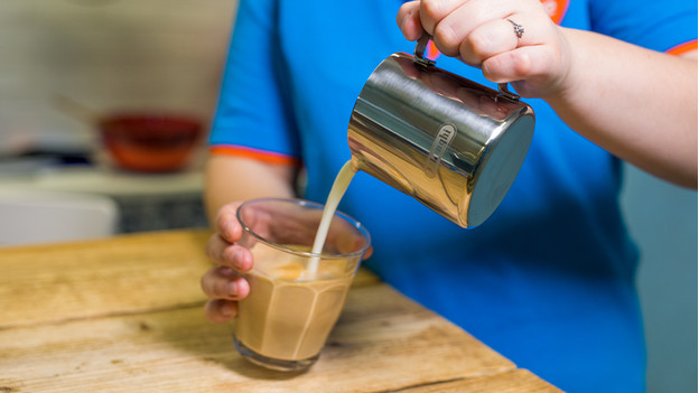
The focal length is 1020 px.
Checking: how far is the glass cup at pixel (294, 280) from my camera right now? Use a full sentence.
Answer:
Relative to the camera, the glass cup at pixel (294, 280) sits at a depth of 0.577 m.
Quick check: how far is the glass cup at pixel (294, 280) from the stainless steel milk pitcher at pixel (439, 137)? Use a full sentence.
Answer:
The straight-line distance between the glass cup at pixel (294, 280) and the stainless steel milk pitcher at pixel (439, 137) is 0.119 m.
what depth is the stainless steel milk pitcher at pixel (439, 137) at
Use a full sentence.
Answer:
Looking through the camera, the stainless steel milk pitcher at pixel (439, 137) is about 0.535 m away.
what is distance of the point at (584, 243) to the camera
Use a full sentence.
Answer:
The estimated depth of the point at (584, 243) from the camera is 0.742 m.
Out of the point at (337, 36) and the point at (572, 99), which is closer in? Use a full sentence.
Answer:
Between the point at (572, 99) and the point at (337, 36), the nearer to the camera turns out to be the point at (572, 99).
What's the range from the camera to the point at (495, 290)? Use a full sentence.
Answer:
The camera is separated from the point at (495, 290) by 0.746 m.
